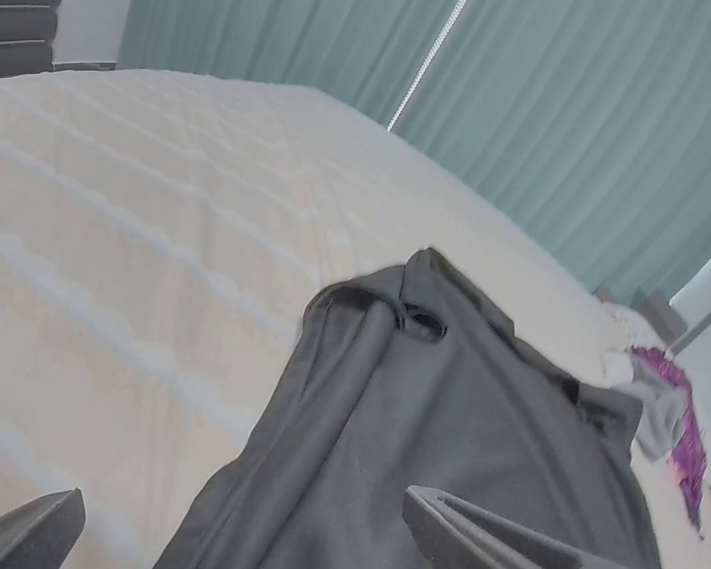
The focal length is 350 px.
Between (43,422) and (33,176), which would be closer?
(43,422)

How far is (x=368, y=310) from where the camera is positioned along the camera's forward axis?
259mm

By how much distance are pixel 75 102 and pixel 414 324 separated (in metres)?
0.428

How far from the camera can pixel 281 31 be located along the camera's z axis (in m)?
1.475

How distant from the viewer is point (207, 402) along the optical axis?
15.1cm

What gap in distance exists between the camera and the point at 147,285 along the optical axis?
17.6cm

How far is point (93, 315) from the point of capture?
0.468 ft

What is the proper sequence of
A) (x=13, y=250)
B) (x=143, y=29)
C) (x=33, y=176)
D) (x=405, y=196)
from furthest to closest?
(x=143, y=29) → (x=405, y=196) → (x=33, y=176) → (x=13, y=250)

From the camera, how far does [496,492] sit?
220 millimetres

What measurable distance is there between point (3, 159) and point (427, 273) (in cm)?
40.2

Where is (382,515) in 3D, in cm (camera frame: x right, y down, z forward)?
(1.9, 11.2, 15.4)

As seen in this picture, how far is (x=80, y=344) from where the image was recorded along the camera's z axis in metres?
0.129

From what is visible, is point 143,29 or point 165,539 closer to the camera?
point 165,539

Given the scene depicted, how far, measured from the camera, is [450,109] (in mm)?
1522

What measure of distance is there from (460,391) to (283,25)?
5.917 feet

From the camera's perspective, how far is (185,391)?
0.484 ft

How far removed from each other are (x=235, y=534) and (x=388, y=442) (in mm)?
105

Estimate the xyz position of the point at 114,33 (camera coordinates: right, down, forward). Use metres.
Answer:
(-1.269, -1.562, 1.500)

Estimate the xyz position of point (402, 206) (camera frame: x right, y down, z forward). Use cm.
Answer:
(7.7, -12.4, 57.2)

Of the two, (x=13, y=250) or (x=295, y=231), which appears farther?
(x=295, y=231)

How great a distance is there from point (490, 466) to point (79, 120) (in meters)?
0.479

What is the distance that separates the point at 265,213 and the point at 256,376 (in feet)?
0.571

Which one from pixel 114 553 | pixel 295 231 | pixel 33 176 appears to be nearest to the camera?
pixel 114 553
